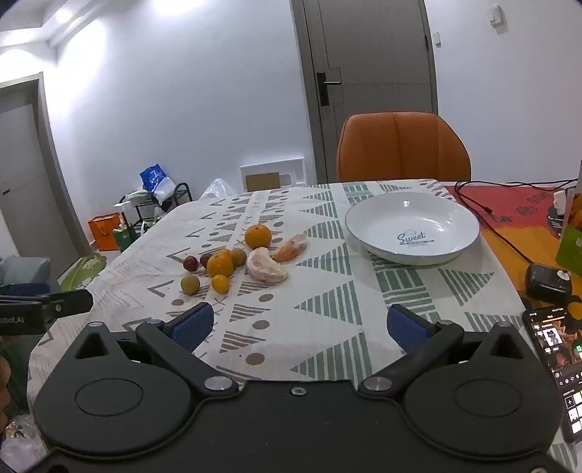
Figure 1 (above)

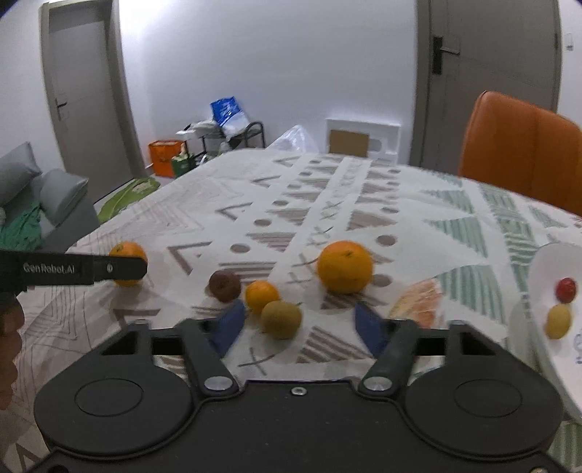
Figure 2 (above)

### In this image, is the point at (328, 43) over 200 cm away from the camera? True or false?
False

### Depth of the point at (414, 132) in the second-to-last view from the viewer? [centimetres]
82

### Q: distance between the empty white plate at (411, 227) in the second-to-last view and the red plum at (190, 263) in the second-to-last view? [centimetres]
35

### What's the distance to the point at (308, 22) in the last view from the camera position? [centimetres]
122

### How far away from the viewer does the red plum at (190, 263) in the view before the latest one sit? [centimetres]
39

